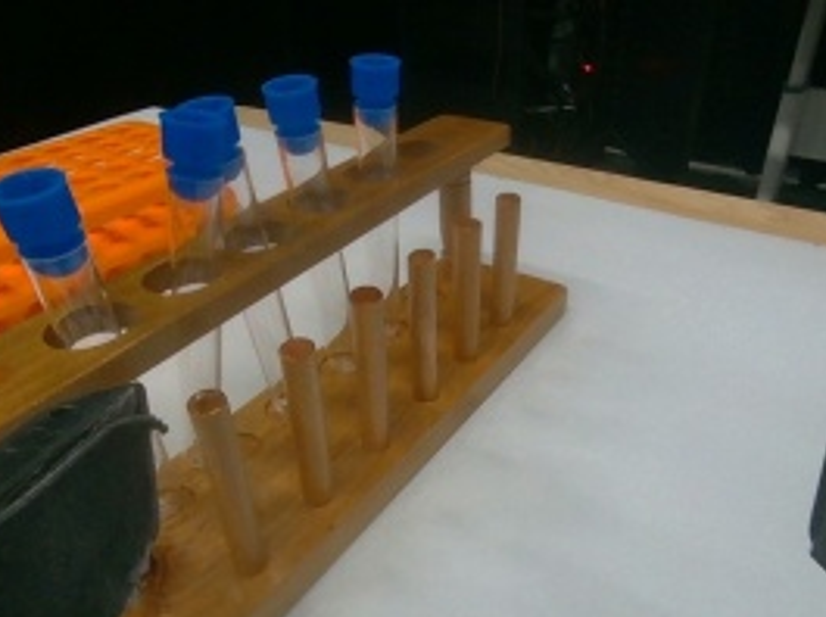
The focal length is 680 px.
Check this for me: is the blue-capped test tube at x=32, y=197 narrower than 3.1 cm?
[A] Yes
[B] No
[A] Yes

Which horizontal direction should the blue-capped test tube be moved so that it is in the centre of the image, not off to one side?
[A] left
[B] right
[B] right

